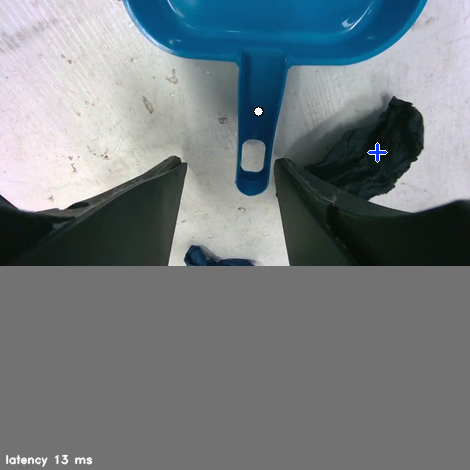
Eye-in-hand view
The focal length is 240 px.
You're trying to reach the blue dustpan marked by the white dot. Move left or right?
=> right
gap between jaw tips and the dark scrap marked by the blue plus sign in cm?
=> 8.7
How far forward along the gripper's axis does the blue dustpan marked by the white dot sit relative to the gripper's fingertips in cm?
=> 0.9
